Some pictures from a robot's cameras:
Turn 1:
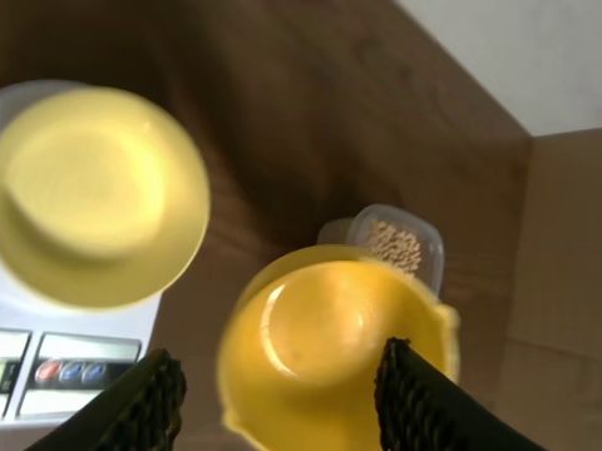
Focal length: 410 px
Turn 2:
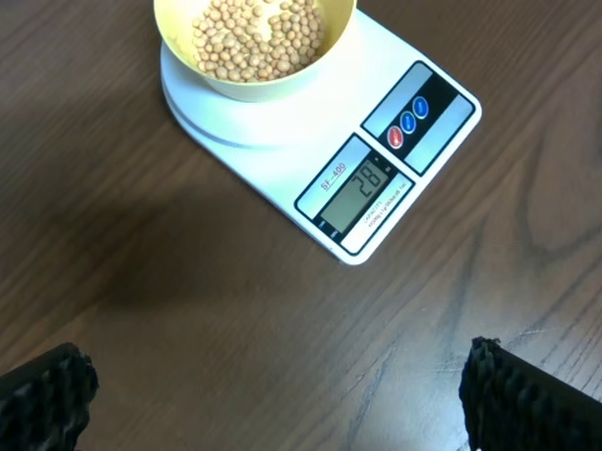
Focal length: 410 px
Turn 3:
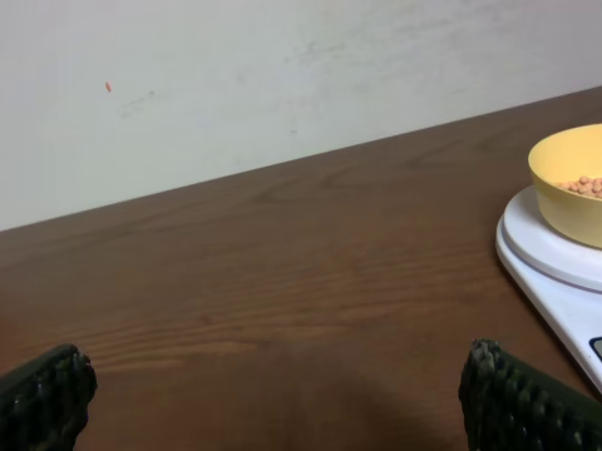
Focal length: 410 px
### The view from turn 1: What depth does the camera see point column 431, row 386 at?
Its depth is about 7.5 centimeters.

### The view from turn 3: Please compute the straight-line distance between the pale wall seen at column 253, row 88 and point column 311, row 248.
Approximately 26.1 centimeters.

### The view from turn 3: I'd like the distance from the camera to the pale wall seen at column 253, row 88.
I'd say 54.7 centimeters.

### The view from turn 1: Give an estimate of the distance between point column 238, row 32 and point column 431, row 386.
I get 35.7 centimeters.

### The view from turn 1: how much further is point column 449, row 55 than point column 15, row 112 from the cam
Approximately 39.4 centimeters.

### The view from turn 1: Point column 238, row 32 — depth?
Maybe 35.8 centimeters.

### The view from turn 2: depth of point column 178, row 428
About 26.4 centimeters from the camera.

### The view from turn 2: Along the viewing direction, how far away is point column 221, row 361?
Its depth is about 27.3 centimeters.

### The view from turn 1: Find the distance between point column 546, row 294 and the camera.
Somewhere near 79.3 centimeters.

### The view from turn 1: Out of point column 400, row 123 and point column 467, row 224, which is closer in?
Point column 400, row 123.

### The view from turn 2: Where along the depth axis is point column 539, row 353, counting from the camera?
Roughly 27.6 centimeters.

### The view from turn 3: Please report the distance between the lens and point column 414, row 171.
50.4 centimeters, roughly.

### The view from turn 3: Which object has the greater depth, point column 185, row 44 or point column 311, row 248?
Point column 185, row 44 lies farther out.

